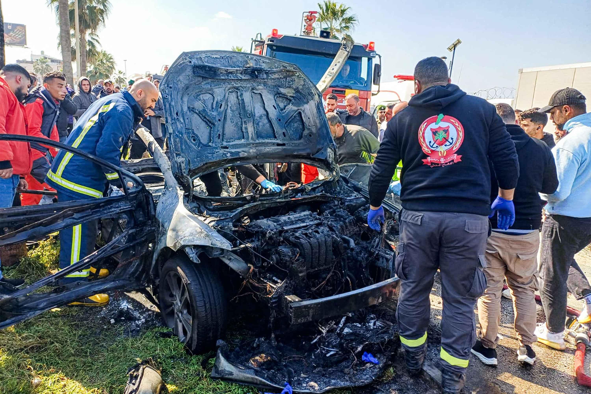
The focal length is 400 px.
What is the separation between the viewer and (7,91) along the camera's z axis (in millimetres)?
3918

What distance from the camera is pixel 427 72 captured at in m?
2.51

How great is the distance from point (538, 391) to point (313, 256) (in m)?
1.75

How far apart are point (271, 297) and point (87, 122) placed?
7.75 ft

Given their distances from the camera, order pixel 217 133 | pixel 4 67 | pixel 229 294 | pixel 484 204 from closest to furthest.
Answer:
1. pixel 484 204
2. pixel 229 294
3. pixel 217 133
4. pixel 4 67

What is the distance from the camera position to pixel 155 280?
3.30 metres

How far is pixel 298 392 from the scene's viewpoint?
2416mm

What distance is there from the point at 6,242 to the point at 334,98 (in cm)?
499

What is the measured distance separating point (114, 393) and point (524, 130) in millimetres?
3435

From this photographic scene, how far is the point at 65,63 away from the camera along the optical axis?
17547 millimetres

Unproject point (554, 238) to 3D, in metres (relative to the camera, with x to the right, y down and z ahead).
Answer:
(2.08, 0.33, 3.19)

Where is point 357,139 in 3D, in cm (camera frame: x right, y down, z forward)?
(78, -71, 497)

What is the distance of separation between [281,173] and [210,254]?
2.61 m

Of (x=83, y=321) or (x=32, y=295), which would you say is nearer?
(x=32, y=295)

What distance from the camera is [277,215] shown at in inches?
134

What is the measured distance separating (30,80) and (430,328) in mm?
5108

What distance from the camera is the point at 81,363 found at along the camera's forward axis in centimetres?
277

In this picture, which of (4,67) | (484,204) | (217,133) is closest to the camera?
(484,204)

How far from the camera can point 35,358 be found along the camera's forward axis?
9.23ft

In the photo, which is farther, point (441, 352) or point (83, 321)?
point (83, 321)

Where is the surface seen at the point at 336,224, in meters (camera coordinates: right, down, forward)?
(0.33, 0.22, 3.19)

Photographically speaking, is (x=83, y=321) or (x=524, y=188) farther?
(x=83, y=321)

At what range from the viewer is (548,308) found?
323 cm
